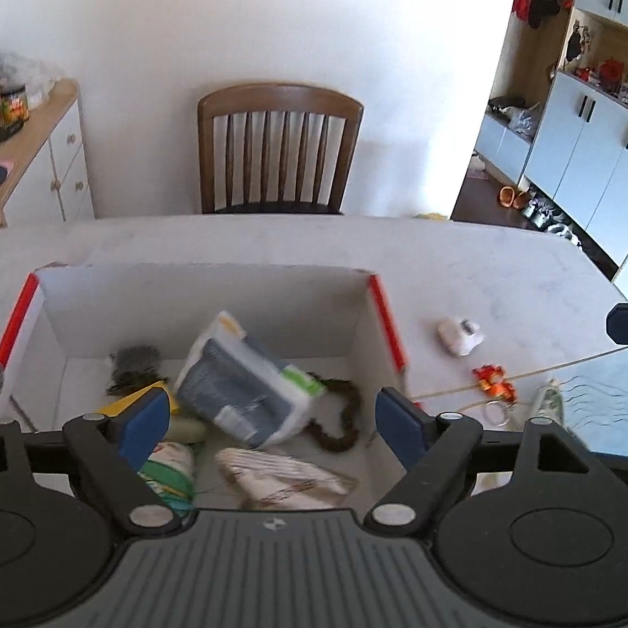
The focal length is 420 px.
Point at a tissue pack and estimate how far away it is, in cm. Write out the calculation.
Position in the image: (242, 383)
Endpoints: (217, 426), (269, 358)
Span in pixels = sqrt((269 - 217)^2 + (426 - 358)^2) = 86 px
True span ≈ 6.3 cm
Depth = focal length * true span / span in pixels = 420 * 6.3 / 86 = 30.8 cm
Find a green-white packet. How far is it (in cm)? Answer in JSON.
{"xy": [548, 403], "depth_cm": 35.2}
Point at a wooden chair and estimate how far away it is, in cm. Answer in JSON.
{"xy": [278, 148], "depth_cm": 112.6}
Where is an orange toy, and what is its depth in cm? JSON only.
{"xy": [493, 381], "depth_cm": 37.2}
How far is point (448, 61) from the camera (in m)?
1.05
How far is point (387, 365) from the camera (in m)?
0.28
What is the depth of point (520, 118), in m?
2.29
